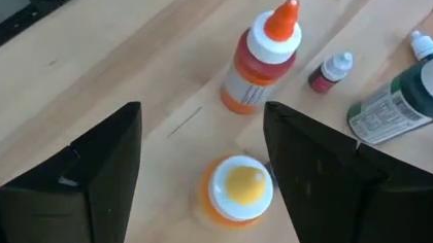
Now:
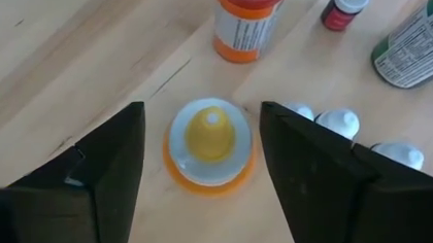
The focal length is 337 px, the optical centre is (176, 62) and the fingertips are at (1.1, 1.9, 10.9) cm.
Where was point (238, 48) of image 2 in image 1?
[244, 103]
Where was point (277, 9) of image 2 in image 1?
[280, 80]
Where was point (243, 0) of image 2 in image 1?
[256, 72]
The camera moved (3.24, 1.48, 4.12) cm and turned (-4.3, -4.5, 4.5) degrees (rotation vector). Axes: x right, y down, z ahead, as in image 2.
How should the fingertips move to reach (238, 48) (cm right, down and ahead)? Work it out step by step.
Same point in image 1: (244, 103)
Lens distortion: small
Corrected for the turn = (244, 103) rotated by (4.3, 4.5, -4.5) degrees = (274, 72)
Disparity in x = 274 - 238 = 36 px
Pixels from centre = 274 - 176 = 98 px
Depth = (focal length × move right - pixels from centre × move ahead) / disparity = (337 × 3.24 - 98 × 4.12) / 36 = (1091.88 - 403.76) / 36 = 688.12 / 36 = 19.1 cm
Right of the camera = (x - centre x) × depth / focal length = (238 - 176) × 19.1 / 337 = 3.5 cm
Down from the camera = (y - centre y) × depth / focal length = (48 - 62) × 19.1 / 337 = -0.8 cm
From the fingertips = (right, down, depth) - fingertips = (3.5, -0.8, 19.1) - (1.1, 1.9, 10.9) = (2.4, -2.7, 8.2) cm
Between the fingers? no
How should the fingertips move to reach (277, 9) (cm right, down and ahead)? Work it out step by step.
Same point in image 1: (280, 80)
Lens distortion: small
Corrected for the turn = (280, 80) rotated by (4.3, 4.5, -4.5) degrees = (310, 45)
Disparity in y = 45 - 9 = 36 px
Pixels from centre = 45 - 62 = -17 px
Depth = (focal length × move down - pixels from centre × move ahead) / disparity = (337 × 1.48 - (-17) × 4.12) / 36 = (498.76 - (-70.04)) / 36 = 568.8 / 36 = 15.8 cm
Right of the camera = (x - centre x) × depth / focal length = (277 - 176) × 15.8 / 337 = 4.7 cm
Down from the camera = (y - centre y) × depth / focal length = (9 - 62) × 15.8 / 337 = -2.5 cm
From the fingertips = (right, down, depth) - fingertips = (4.7, -2.5, 15.8) - (1.1, 1.9, 10.9) = (3.6, -4.4, 4.9) cm
Between the fingers? no
